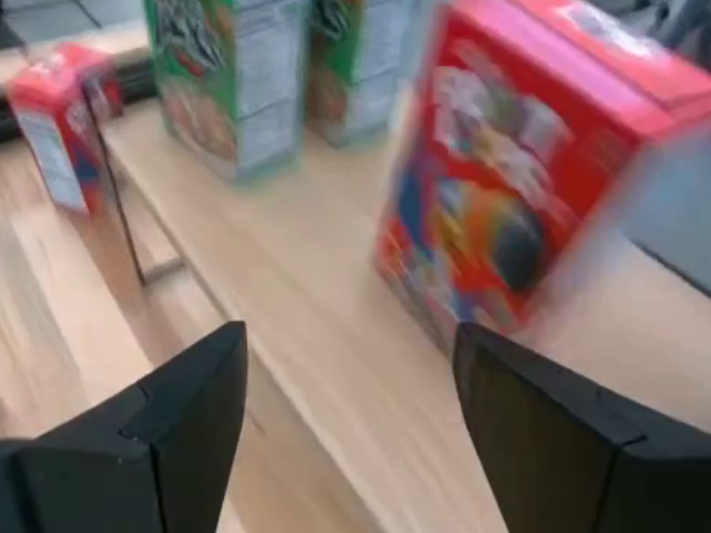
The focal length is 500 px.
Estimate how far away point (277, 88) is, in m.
0.231
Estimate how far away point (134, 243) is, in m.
0.425
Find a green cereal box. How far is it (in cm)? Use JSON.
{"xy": [228, 25], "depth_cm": 19.7}
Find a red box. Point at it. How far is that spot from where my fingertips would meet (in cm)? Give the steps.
Where the fingertips would meet: pixel (356, 345), depth ≈ 10.9 cm
Red box: pixel (46, 86), depth ≈ 35.5 cm
Ahead = object depth − fingertip depth = 35.5 − 10.9 = 24.6 cm
Right of the fingertips ≈ -19.8 cm
Down from the fingertips ≈ -14.4 cm
Straight-line distance = √(ahead² + right² + down²) = √(24.6² + (-19.8)² + (-14.4)²) = 34.7 cm
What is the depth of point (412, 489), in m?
0.168
